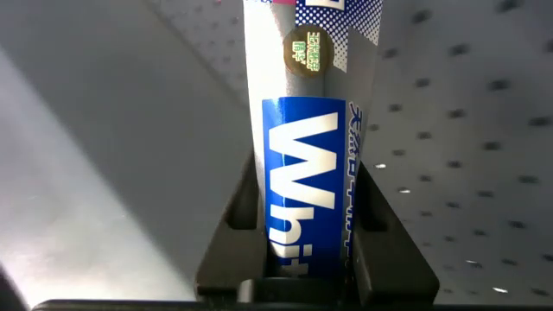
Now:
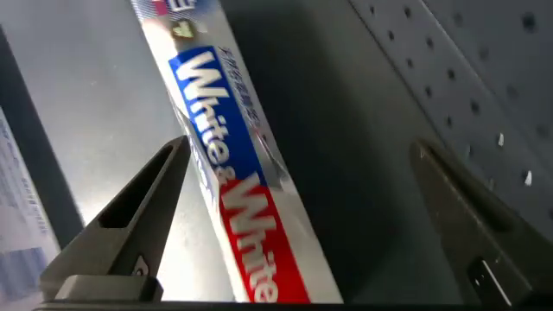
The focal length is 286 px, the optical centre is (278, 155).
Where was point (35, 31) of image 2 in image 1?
out of view
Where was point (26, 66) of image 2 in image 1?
out of view
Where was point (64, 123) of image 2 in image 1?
[8, 239]
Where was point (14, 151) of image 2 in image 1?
out of view
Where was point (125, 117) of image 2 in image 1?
[69, 222]
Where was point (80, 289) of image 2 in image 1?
on the gripper
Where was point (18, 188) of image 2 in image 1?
out of view
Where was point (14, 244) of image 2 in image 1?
out of view
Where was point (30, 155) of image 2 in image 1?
out of view
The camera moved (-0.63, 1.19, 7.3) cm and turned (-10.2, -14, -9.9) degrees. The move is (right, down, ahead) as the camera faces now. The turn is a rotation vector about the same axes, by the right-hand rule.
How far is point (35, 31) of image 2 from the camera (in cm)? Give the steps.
Match in image 1: out of view, so can't triangulate
Estimated depth: about 20.7 cm
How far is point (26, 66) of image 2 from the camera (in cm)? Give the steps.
Match in image 1: out of view, so can't triangulate
Estimated depth: about 19.9 cm
